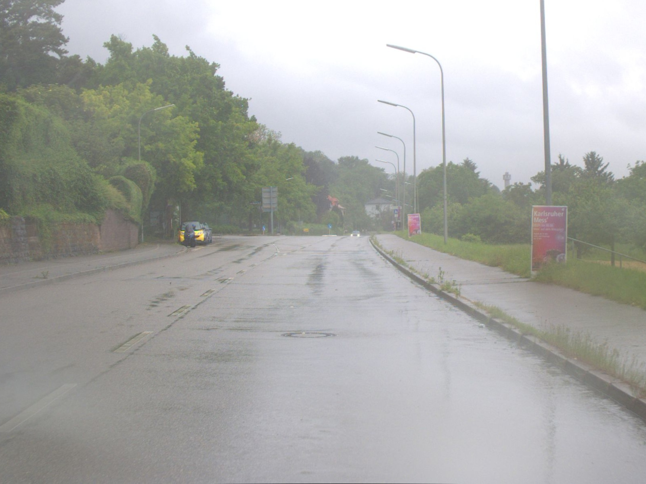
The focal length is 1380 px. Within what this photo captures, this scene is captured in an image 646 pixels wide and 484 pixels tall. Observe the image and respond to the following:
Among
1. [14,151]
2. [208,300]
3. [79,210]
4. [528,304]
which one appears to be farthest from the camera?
[79,210]

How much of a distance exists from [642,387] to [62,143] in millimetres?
46872

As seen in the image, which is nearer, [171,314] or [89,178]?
[171,314]

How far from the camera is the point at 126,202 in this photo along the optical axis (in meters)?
60.7

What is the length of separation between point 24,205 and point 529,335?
33546mm

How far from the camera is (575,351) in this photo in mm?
14706

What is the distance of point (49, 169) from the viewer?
50.4 m

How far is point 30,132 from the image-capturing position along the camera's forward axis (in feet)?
159

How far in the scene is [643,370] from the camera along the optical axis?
11.9 m

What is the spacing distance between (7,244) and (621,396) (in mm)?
31837

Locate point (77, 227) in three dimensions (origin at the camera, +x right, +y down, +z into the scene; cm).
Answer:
(-924, -54, 5207)

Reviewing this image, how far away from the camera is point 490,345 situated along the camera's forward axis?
56.6ft

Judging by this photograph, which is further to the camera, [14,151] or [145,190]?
[145,190]

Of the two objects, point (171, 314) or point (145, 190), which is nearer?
point (171, 314)

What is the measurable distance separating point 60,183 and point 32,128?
171 inches

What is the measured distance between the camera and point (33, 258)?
4442cm

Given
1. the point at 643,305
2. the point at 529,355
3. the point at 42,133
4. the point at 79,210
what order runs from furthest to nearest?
the point at 79,210 > the point at 42,133 > the point at 643,305 > the point at 529,355

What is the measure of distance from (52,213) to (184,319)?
2777cm

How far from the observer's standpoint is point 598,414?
11.0 m

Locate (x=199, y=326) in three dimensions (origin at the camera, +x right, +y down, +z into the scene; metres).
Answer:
(-1.75, 1.20, 19.67)

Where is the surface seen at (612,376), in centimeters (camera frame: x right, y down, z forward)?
(267, 123, 1275)

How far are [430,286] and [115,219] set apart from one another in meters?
29.9

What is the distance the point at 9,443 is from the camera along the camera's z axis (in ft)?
31.7
